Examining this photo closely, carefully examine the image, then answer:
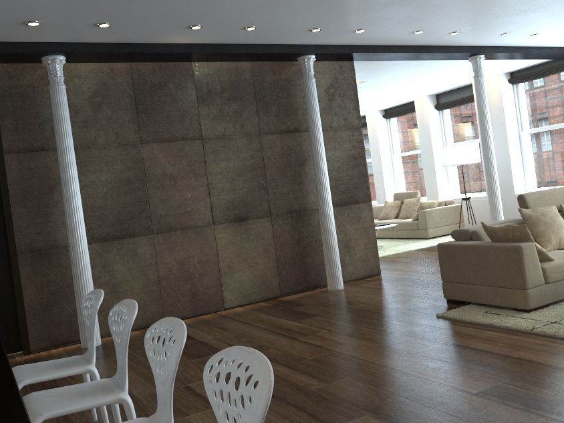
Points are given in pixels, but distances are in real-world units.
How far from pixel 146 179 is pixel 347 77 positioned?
307cm

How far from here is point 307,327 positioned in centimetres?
554

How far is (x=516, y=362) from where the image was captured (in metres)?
3.80

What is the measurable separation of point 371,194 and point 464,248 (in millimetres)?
10327

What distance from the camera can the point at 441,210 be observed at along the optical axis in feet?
37.9

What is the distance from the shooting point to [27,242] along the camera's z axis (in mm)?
5940

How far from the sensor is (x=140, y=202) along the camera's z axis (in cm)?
649

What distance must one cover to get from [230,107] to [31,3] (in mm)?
2797

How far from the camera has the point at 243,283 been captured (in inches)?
277

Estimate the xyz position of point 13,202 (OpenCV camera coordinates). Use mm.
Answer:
(-2662, -94, 5891)

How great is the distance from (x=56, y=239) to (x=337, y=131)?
12.1 feet

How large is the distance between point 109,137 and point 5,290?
1.87 m

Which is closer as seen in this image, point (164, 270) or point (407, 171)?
point (164, 270)

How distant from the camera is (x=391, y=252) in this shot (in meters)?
10.1

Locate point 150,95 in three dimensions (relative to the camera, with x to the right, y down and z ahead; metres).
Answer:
(-1.47, -1.29, 6.57)

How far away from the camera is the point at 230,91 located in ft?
23.1

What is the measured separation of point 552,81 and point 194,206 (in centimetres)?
741

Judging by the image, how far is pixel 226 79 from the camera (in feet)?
23.0

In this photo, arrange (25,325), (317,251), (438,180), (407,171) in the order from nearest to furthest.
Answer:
1. (25,325)
2. (317,251)
3. (438,180)
4. (407,171)

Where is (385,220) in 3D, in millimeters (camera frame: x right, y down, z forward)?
(2209, 198, 12666)

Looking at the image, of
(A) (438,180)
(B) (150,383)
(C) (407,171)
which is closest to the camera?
(B) (150,383)

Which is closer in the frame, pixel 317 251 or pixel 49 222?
pixel 49 222
